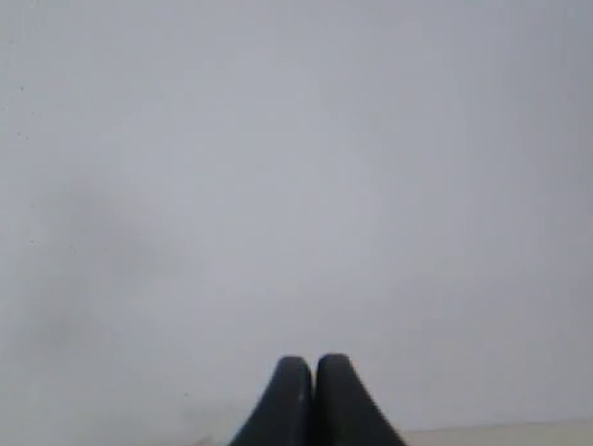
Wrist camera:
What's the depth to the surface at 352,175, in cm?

Its depth is about 65.2 centimeters.

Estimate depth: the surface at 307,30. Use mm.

615 millimeters.

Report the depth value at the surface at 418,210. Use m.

0.656 meters or so.

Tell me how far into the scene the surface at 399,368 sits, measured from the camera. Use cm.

I'd estimate 71.3 centimeters.

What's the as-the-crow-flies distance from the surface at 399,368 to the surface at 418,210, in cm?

My estimate is 18.6 centimeters.

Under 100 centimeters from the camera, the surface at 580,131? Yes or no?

Yes

